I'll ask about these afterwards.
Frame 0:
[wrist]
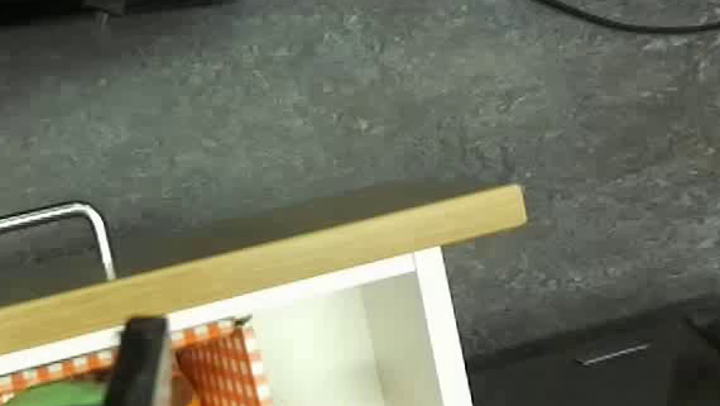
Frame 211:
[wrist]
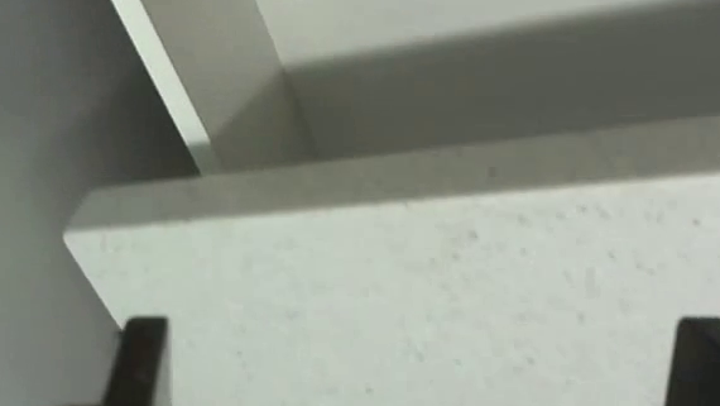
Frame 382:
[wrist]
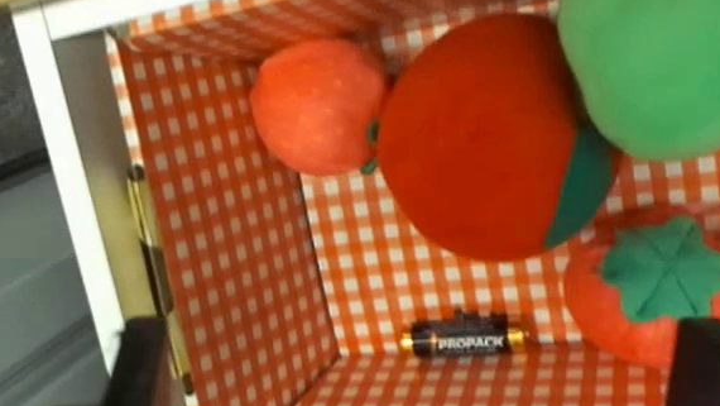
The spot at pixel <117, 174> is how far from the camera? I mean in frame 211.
0.537 m
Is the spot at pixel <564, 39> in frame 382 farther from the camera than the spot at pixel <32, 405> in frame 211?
no
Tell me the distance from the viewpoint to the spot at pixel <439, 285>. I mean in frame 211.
0.351 m
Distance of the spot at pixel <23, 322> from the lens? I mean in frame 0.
0.350 m
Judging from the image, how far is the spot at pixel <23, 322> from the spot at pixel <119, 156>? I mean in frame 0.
0.824 m
